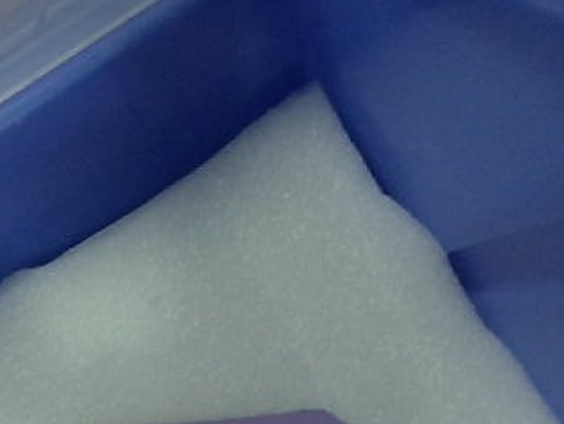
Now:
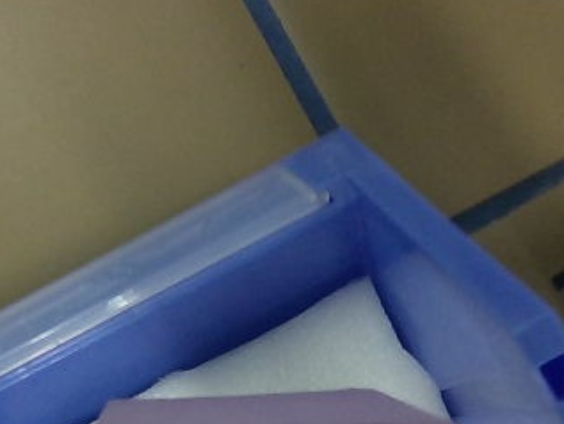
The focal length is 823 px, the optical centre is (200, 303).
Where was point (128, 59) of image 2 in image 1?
out of view
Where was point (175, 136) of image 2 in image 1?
out of view
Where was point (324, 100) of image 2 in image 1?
out of view
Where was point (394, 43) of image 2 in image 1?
out of view
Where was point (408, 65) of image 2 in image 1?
out of view
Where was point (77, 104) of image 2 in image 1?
out of view
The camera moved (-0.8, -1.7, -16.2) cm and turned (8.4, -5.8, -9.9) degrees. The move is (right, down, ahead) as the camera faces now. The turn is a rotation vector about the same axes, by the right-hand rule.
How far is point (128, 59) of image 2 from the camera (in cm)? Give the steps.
In image 1: out of view, so can't triangulate
Estimated depth ≈ 41.7 cm
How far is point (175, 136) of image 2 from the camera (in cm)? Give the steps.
In image 1: out of view, so can't triangulate
Estimated depth ≈ 40.9 cm
